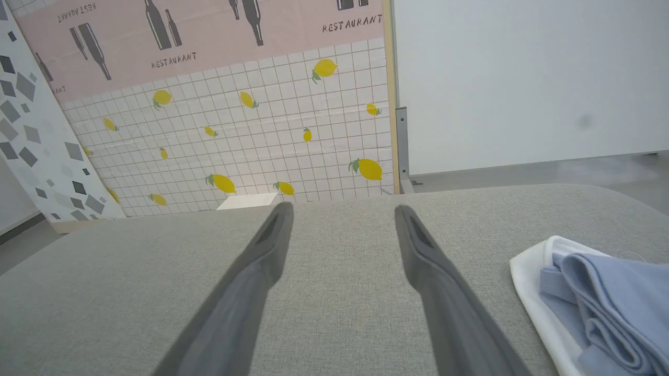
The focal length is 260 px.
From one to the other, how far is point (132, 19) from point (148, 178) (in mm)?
604

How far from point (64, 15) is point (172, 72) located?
0.412 m

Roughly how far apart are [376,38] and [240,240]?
2.278 feet

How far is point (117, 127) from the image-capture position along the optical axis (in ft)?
3.261

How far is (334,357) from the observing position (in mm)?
208

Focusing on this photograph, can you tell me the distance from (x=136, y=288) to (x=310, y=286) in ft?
0.754

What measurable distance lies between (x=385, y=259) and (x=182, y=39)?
37.00 inches

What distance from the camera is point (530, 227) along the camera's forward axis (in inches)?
12.21

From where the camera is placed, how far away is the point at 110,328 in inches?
10.53

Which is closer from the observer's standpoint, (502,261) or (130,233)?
(502,261)

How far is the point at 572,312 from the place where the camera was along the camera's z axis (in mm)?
194

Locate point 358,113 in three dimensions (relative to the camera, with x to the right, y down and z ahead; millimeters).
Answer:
(79, -245, 865)

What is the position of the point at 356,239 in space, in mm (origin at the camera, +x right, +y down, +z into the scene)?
(28, 70, 339)

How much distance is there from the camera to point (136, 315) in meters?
0.278

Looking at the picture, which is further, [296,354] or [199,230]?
[199,230]

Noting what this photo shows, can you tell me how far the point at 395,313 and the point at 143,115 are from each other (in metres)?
1.128

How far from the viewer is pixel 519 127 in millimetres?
997

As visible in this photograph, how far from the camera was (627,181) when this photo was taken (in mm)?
1039

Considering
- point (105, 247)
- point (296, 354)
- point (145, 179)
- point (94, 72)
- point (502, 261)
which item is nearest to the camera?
point (296, 354)

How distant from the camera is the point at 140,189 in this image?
3.709 feet

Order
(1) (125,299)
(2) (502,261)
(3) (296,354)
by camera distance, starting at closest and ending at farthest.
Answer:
(3) (296,354), (2) (502,261), (1) (125,299)

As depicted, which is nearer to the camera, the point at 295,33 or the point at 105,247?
the point at 105,247

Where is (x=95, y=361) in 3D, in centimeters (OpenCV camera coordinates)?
(-23.1, 17.0, 23.4)
